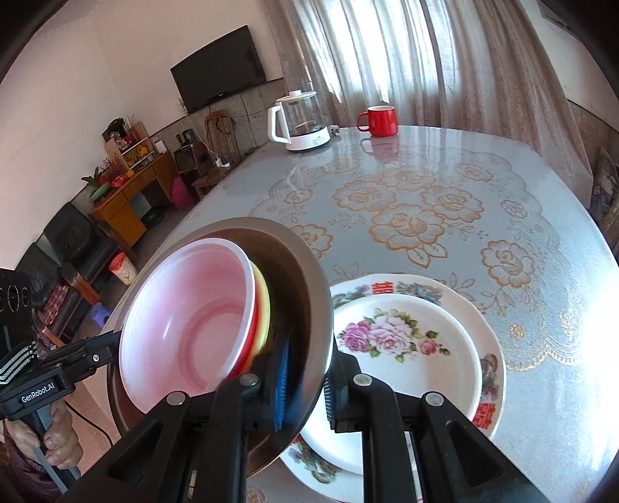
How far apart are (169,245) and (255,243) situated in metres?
0.406

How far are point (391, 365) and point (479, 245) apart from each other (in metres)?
0.212

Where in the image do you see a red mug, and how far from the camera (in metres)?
(381, 120), 0.544 metres

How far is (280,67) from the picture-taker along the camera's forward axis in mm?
1379

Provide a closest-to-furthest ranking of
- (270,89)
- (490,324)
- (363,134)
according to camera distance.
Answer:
(490,324), (363,134), (270,89)

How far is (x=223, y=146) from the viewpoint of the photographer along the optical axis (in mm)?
2048

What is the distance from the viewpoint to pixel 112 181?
6.399 ft

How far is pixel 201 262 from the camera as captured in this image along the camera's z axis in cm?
14.4

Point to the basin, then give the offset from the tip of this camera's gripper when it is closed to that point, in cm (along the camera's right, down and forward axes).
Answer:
(309, 279), offset (0.2, -3.2, -1.7)

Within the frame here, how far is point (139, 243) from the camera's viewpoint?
7.655 ft

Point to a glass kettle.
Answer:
(302, 124)

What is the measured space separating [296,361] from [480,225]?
1.106 ft

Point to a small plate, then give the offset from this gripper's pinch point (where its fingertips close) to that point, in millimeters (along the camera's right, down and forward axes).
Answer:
[406, 348], offset (88, 31, 55)

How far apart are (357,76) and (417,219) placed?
5.314 ft

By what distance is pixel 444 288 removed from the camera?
7.39 inches

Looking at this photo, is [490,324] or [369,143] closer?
[490,324]

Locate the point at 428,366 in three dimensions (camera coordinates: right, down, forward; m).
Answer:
(0.104, 0.081, 0.168)

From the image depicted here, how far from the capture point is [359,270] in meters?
0.281

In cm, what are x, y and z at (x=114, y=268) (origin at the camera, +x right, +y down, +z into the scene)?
(-184.3, -1.8, 177.9)

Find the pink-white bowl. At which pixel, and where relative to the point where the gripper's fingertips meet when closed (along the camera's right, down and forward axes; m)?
[185, 321], offset (-0.086, 0.000, 0.025)

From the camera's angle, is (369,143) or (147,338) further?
(369,143)

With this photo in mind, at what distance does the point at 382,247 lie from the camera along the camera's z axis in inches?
11.68

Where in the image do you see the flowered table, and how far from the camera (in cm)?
(464, 216), 29.7 cm
